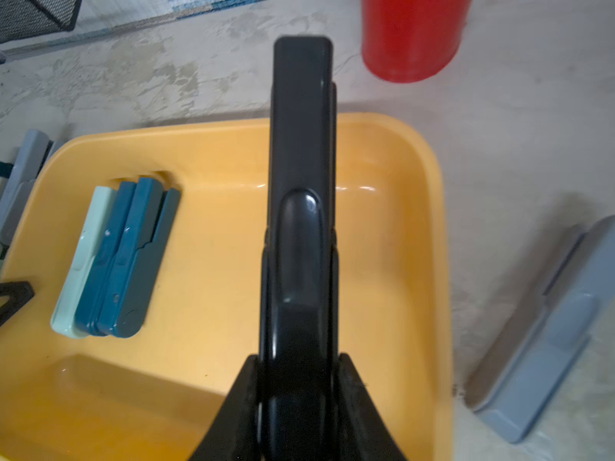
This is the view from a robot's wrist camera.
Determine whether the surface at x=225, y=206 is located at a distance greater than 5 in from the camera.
yep
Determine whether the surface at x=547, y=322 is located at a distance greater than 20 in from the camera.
nope
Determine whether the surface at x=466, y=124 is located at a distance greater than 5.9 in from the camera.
yep
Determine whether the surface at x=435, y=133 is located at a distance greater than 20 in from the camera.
nope
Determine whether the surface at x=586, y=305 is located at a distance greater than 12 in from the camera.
nope
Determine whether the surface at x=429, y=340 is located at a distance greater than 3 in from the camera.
yep
